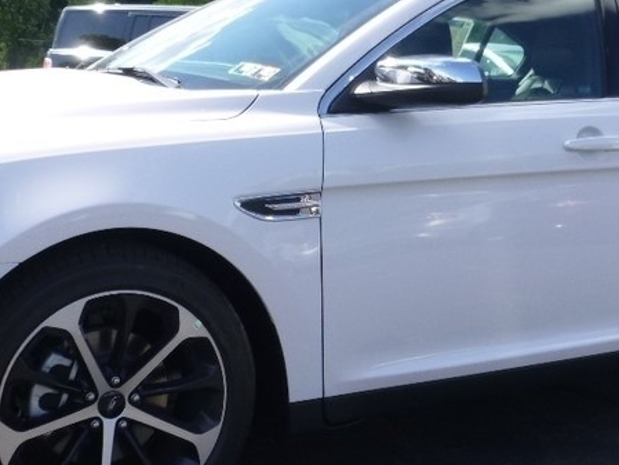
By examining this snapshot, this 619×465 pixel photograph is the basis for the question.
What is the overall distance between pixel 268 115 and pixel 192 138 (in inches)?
10.5

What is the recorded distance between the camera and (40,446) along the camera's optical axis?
3134 mm

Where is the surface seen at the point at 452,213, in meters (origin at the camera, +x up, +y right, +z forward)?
(0.06, 0.41, 3.59)

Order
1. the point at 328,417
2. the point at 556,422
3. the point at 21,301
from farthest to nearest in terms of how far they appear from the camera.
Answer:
1. the point at 556,422
2. the point at 328,417
3. the point at 21,301

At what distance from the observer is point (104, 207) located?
301 centimetres

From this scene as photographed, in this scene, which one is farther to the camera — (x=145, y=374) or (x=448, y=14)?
(x=448, y=14)

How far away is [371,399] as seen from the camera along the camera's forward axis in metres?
3.54

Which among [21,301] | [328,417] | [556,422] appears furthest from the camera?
[556,422]

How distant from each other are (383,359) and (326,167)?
1.93 ft

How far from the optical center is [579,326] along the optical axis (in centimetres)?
394

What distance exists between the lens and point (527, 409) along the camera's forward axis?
4684 mm

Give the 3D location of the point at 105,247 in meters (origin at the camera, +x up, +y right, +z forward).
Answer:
(-0.04, -0.51, 3.09)

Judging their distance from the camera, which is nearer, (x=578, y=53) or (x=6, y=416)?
(x=6, y=416)

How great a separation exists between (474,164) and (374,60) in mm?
420

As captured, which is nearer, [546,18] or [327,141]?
[327,141]

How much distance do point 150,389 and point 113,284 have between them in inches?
12.3

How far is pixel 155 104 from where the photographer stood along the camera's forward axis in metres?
3.37

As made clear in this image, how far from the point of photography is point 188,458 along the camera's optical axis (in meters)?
3.30

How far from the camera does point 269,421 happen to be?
352 centimetres

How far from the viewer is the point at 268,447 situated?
13.6 feet

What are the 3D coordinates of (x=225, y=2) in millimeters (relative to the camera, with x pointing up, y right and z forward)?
(839, -307, 4528)

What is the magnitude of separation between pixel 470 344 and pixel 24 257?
1.42 m

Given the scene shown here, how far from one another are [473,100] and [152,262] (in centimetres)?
102
